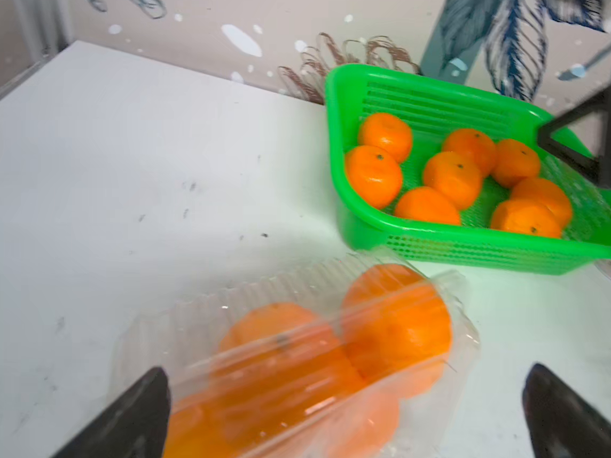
### Okay so which is closer to the fingers, the orange @ (371, 169) or the container @ (279, 429)?
container

